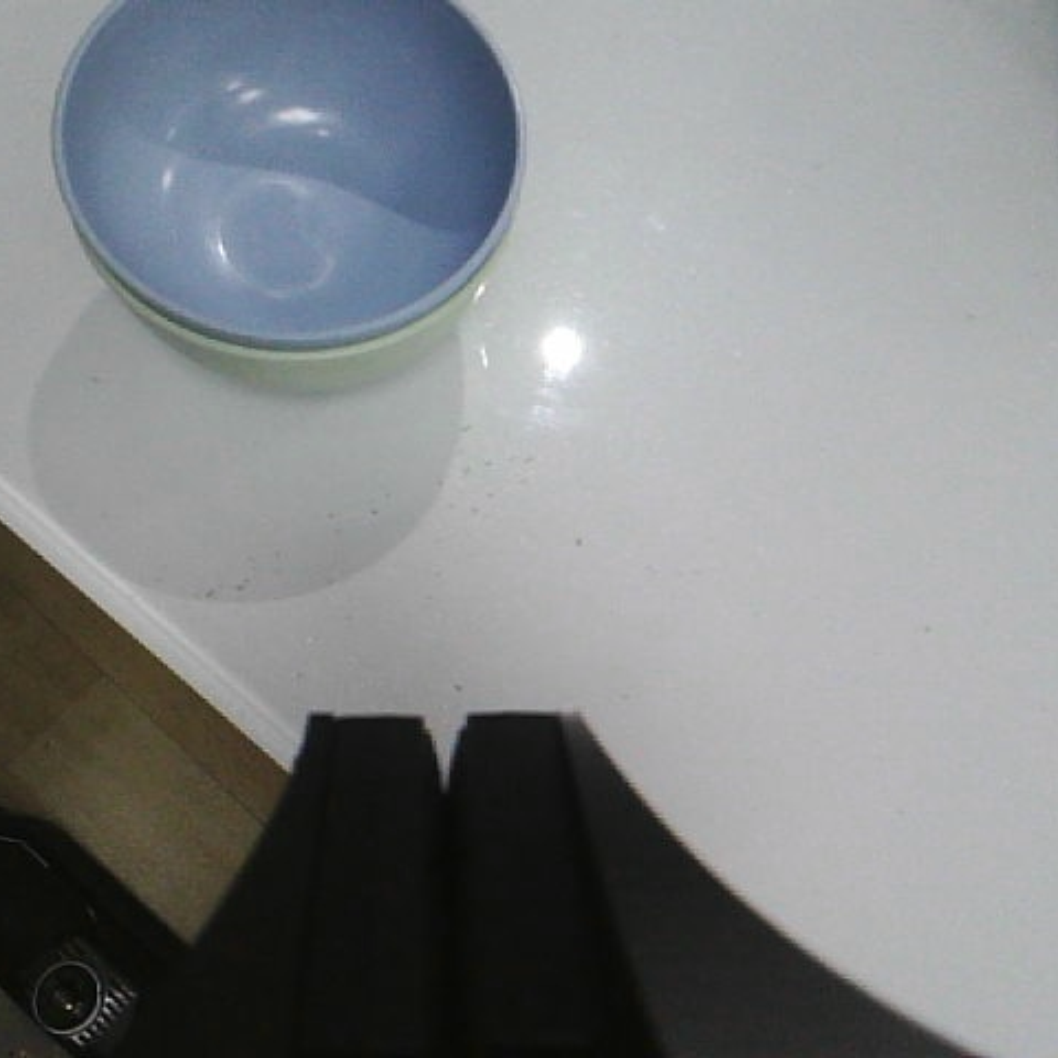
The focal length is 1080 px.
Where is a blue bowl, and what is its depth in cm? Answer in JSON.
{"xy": [287, 170], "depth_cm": 37.4}
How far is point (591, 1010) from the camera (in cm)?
7.7
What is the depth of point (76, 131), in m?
0.315
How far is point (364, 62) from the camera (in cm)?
35.6
